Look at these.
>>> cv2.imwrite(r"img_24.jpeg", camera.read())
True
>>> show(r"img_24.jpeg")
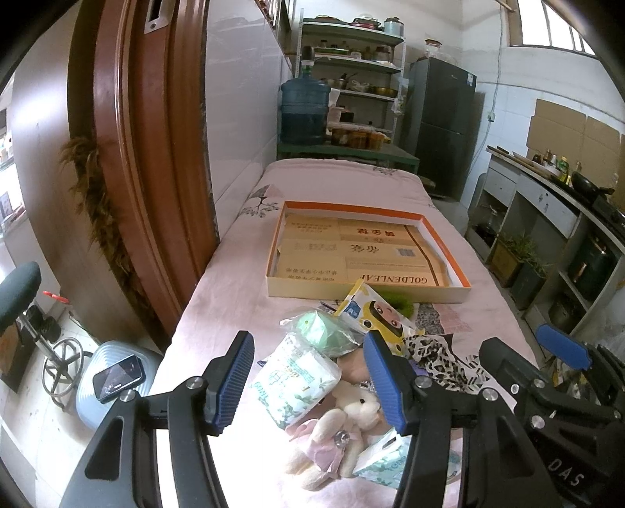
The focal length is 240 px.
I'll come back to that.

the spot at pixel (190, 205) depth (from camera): 0.293 m
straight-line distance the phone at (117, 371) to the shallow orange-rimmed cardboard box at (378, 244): 0.608 m
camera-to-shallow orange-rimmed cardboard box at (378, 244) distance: 0.410 m
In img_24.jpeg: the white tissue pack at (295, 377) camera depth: 0.171 m
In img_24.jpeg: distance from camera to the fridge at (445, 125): 1.721 m
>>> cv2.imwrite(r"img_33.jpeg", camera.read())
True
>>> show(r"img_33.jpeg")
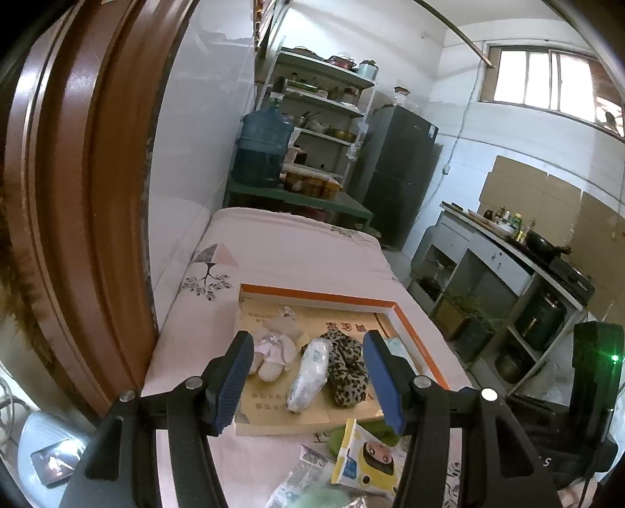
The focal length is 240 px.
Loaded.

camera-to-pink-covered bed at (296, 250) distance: 0.598 m
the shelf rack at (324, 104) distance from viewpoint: 1.910 m
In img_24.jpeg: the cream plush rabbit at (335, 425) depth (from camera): 0.156 m
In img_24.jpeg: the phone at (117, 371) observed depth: 0.367 m
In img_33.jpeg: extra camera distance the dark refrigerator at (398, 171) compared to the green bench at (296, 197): 0.948 m
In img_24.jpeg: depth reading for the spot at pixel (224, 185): 0.409 m
